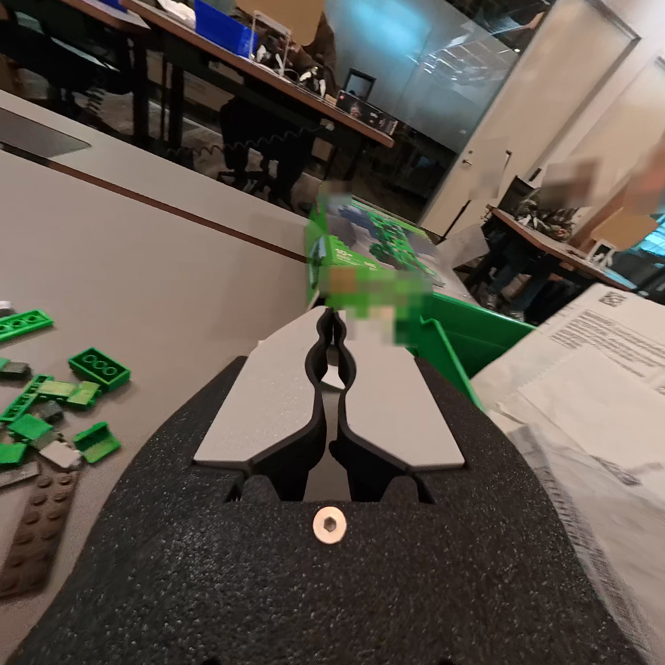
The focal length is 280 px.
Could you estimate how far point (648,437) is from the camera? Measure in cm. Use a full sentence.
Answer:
The z-distance from the camera to point (648,437) is 14 cm.
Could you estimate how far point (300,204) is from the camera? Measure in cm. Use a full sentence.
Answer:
The z-distance from the camera to point (300,204) is 263 cm.
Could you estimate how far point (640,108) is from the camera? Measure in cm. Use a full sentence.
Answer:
The z-distance from the camera to point (640,108) is 308 cm.
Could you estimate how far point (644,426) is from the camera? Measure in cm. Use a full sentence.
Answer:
The z-distance from the camera to point (644,426) is 14 cm.
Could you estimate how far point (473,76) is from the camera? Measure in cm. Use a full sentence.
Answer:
The z-distance from the camera to point (473,76) is 291 cm.
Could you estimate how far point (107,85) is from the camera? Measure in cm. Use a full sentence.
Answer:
The z-distance from the camera to point (107,85) is 160 cm.
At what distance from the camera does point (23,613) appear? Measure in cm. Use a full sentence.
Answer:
Relative to the camera, point (23,613) sits at a depth of 12 cm.
